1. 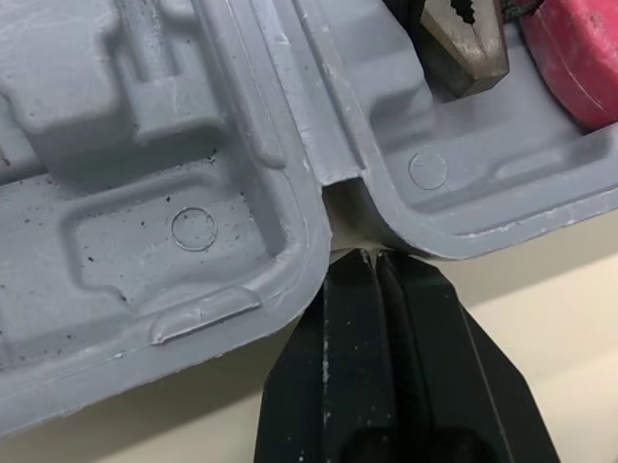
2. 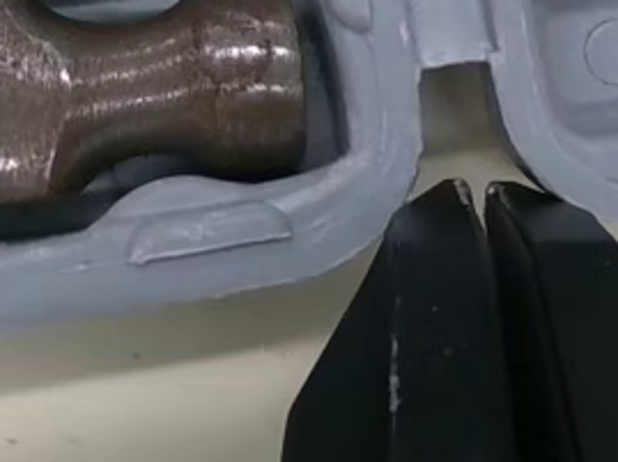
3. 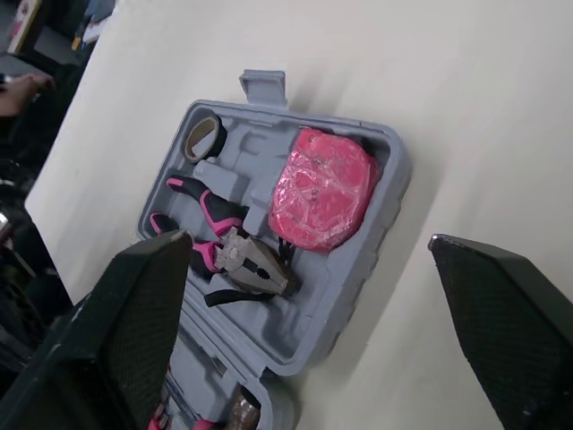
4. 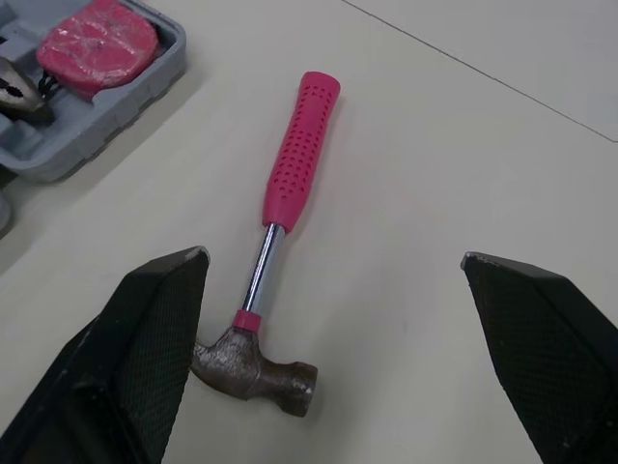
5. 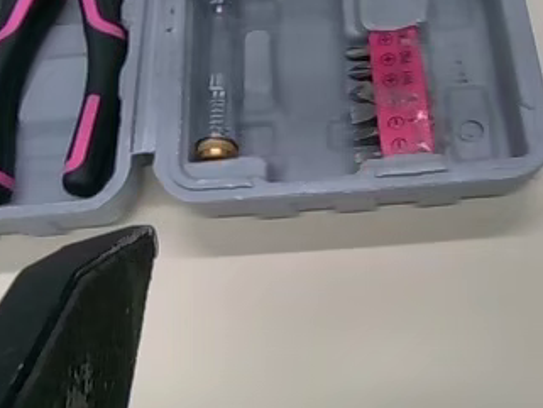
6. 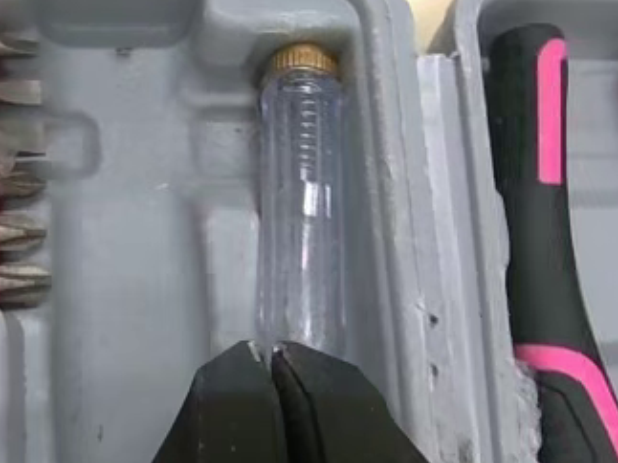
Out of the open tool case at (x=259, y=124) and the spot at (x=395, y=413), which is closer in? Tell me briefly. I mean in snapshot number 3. the spot at (x=395, y=413)
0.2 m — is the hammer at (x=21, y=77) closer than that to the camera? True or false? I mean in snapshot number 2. true
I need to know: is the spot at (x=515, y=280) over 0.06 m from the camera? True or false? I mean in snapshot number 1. true
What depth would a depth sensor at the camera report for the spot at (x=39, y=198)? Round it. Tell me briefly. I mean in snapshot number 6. Close to 0.11 m.
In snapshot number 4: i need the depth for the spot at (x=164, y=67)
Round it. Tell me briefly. Around 0.20 m.
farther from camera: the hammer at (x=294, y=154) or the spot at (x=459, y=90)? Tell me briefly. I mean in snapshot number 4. The spot at (x=459, y=90) is farther.
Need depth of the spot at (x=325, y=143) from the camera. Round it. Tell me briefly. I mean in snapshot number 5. About 0.21 m from the camera.
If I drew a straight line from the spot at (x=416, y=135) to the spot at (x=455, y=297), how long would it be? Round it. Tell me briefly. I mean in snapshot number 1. Roughly 0.04 m.
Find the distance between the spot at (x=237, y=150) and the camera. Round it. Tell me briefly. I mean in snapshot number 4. 0.20 m from the camera.
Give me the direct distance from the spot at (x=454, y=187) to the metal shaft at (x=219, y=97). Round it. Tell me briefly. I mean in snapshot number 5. roughly 0.08 m
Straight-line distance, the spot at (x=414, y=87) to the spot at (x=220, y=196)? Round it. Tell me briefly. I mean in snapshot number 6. Around 0.03 m, point to point.
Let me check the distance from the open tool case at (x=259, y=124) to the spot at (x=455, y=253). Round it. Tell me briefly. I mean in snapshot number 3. approx 0.16 m
